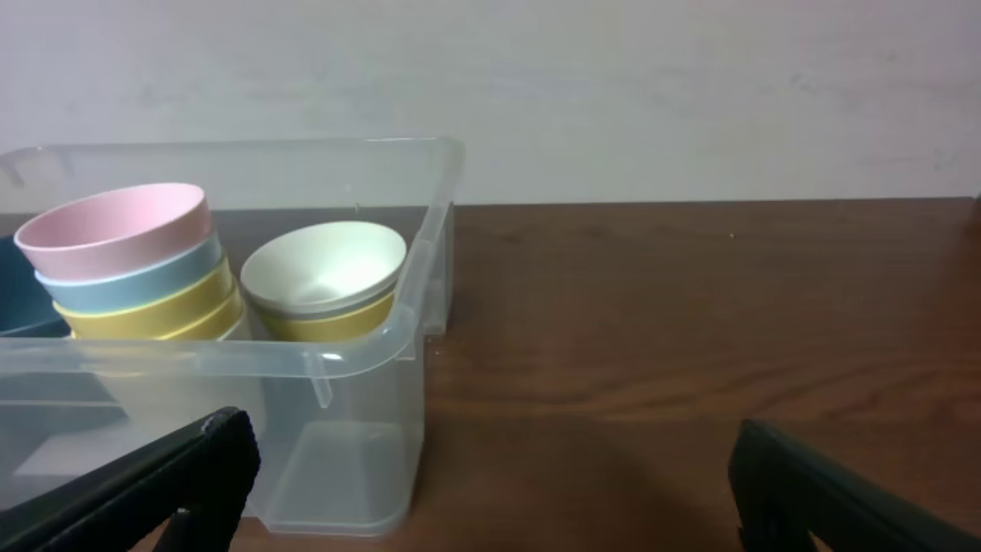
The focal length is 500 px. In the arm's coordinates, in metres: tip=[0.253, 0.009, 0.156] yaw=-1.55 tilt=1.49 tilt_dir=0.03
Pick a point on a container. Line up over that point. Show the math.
Container: at (342, 388)
Going straight down, the gripper lands: below the picture
Gap right in the picture ≈ -0.058 m
Gap up in the picture ≈ 0.076 m
Picture right, in the arm's axes = (cos(yaw), sin(yaw)) = (cos(-1.55), sin(-1.55)) = (0.021, -1.000)
Picture up, in the arm's axes = (-sin(yaw), cos(yaw)) = (1.000, 0.021)
Move = gap right × picture right + gap up × picture up = -0.058 × (0.021, -1.000) + 0.076 × (1.000, 0.021) = (0.075, 0.060) m
New position = tip + move = (0.253, 0.009) + (0.075, 0.060) = (0.328, 0.069) m
Length of the move = √(0.075² + 0.060²) = 0.096 m
Lined up before moving (within 0.02 m)? 0.096 ≥ 0.02, so no
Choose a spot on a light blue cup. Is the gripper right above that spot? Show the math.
Light blue cup: at (120, 292)
Going straight down, the gripper lands: below the picture
Gap right in the picture ≈ -0.159 m
Gap up in the picture ≈ 0.112 m
Picture right, in the arm's axes = (cos(yaw), sin(yaw)) = (cos(-1.55), sin(-1.55)) = (0.021, -1.000)
Picture up, in the arm's axes = (-sin(yaw), cos(yaw)) = (1.000, 0.021)
Move = gap right × picture right + gap up × picture up = -0.159 × (0.021, -1.000) + 0.112 × (1.000, 0.021) = (0.109, 0.161) m
New position = tip + move = (0.253, 0.009) + (0.109, 0.161) = (0.362, 0.170) m
Length of the move = √(0.109² + 0.161²) = 0.194 m
Lined up (within 0.02 m)? 0.194 ≥ 0.02, so no
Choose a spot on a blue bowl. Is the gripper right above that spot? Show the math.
Blue bowl: at (28, 316)
Going straight down, the gripper lands: below the picture
Gap right in the picture ≈ -0.332 m
Gap up in the picture ≈ 0.218 m
Picture right, in the arm's axes = (cos(yaw), sin(yaw)) = (cos(-1.55), sin(-1.55)) = (0.021, -1.000)
Picture up, in the arm's axes = (-sin(yaw), cos(yaw)) = (1.000, 0.021)
Move = gap right × picture right + gap up × picture up = -0.332 × (0.021, -1.000) + 0.218 × (1.000, 0.021) = (0.211, 0.337) m
New position = tip + move = (0.253, 0.009) + (0.211, 0.337) = (0.464, 0.346) m
Length of the move = √(0.211² + 0.337²) = 0.398 m
Lined up (within 0.02 m)? 0.398 ≥ 0.02, so no
